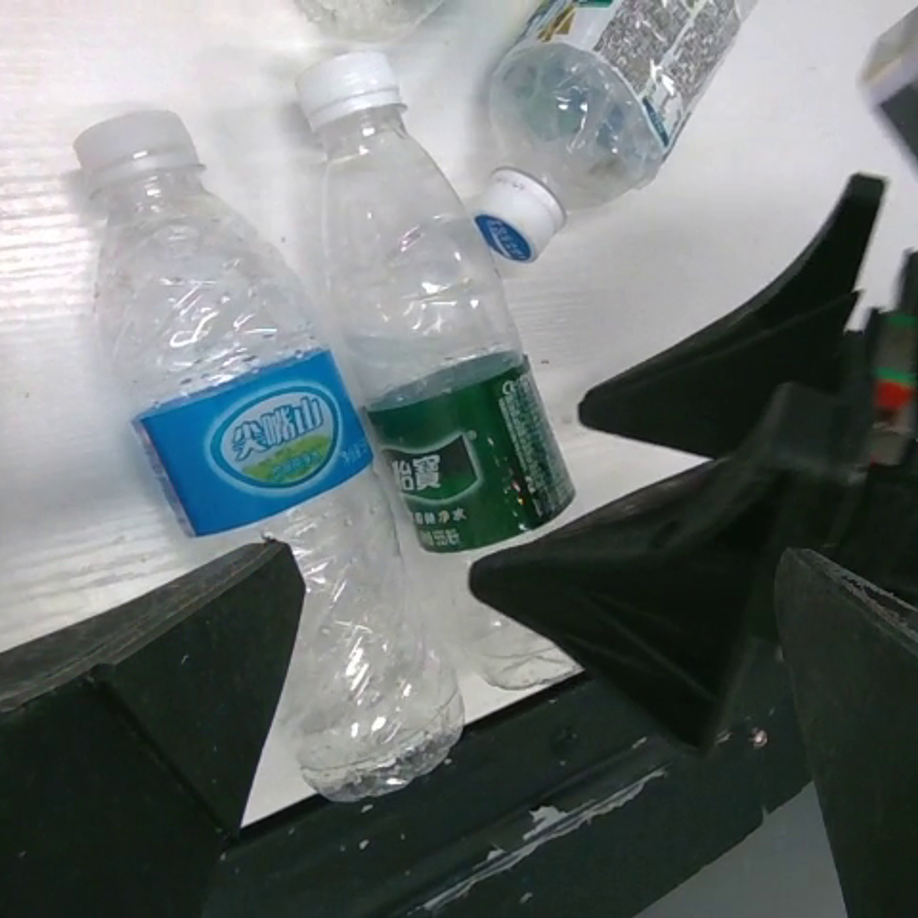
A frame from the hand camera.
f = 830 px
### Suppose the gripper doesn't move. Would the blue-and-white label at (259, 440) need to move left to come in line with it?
No.

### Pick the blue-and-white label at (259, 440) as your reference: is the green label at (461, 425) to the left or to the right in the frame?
Right.

